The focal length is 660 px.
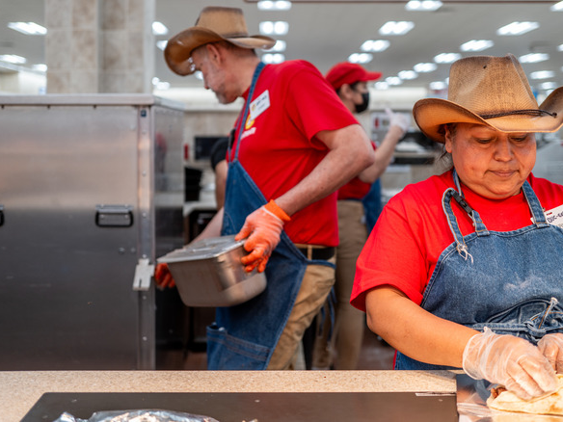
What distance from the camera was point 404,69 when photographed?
19.7 meters

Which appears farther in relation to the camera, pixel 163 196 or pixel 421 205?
pixel 163 196

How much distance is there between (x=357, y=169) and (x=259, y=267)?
0.45 meters

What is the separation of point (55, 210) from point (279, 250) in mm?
980

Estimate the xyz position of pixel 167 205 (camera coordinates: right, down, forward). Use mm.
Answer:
(-501, -23, 2926)

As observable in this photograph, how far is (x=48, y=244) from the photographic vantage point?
2.62m

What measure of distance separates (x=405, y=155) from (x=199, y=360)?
2610mm

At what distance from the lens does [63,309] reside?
8.69ft

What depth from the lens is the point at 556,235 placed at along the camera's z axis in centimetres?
149

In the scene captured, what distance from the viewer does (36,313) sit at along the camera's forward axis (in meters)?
2.65

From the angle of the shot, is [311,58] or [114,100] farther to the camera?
[311,58]

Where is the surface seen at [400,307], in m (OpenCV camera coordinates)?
(0.25, 0.20, 1.39)

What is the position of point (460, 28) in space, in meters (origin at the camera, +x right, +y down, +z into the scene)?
(3.44, -3.51, 12.70)

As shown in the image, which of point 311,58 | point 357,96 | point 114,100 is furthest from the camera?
point 311,58

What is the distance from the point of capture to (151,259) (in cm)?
266

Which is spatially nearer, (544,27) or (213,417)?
(213,417)

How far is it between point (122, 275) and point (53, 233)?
313 mm

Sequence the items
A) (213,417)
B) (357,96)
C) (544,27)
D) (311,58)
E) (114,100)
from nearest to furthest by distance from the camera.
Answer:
(213,417) < (114,100) < (357,96) < (544,27) < (311,58)

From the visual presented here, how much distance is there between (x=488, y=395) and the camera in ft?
4.07

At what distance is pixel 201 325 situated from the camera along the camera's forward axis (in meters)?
4.42

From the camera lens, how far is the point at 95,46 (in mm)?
3507

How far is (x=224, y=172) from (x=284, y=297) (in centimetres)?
144

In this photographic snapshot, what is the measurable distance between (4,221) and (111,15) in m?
1.48
